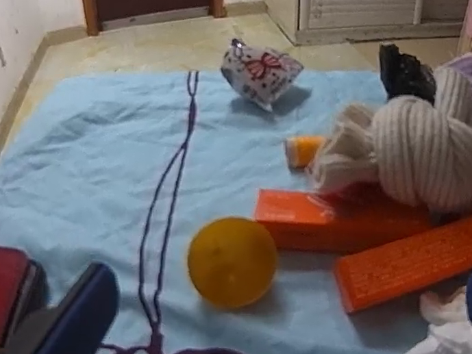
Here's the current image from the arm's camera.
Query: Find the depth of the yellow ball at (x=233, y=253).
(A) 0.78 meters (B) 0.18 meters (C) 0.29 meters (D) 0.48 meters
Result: B
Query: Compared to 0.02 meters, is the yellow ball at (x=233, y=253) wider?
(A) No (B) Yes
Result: B
